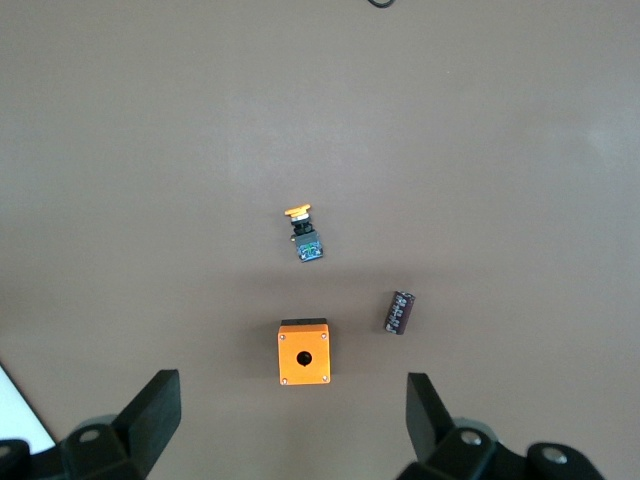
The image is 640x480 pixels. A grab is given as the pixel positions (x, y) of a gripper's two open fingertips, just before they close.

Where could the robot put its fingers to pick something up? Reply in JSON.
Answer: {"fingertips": [[274, 351], [334, 349]]}

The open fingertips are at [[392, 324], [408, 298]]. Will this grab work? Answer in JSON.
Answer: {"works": false, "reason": "too_narrow"}

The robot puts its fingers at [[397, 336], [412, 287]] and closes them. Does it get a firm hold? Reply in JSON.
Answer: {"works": true}

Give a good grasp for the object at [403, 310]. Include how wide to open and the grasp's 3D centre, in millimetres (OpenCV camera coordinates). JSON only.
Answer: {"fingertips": [[383, 305], [412, 315]], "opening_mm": 49, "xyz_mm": [117, 107, 600]}

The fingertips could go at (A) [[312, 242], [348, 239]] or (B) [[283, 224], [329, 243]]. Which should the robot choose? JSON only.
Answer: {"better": "B", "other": "finger_hits_object"}

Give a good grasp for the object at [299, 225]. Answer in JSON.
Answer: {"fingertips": [[286, 238], [322, 227]]}

